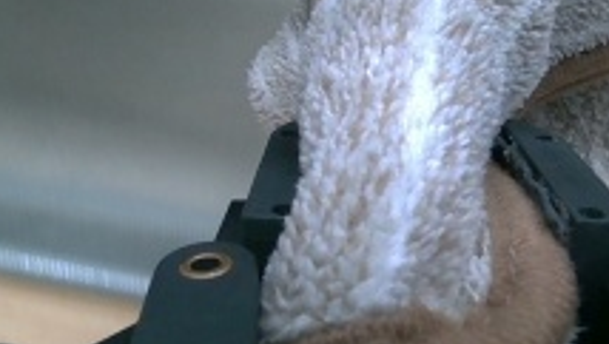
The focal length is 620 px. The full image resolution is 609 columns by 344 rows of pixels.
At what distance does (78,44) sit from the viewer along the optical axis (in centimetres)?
29.7

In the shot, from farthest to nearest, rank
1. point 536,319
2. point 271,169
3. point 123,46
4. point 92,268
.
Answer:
point 123,46
point 92,268
point 271,169
point 536,319

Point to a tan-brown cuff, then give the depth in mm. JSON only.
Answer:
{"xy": [527, 277], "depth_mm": 75}

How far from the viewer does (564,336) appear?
2.80 inches

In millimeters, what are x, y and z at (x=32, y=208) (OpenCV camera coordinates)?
(-95, 13, 228)

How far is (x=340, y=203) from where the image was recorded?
0.08 meters

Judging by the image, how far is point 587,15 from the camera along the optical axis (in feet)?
0.35

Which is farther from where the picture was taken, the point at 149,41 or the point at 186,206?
the point at 149,41

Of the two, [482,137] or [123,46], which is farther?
[123,46]

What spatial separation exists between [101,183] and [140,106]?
0.147ft

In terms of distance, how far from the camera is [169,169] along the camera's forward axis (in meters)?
0.24

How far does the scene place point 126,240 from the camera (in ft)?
0.72

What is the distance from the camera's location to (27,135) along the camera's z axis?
0.25m

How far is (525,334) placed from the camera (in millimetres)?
69

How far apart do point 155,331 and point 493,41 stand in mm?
58

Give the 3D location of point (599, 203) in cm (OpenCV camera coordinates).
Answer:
(4.0, 0.4, 8.0)

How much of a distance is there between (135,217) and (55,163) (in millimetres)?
43
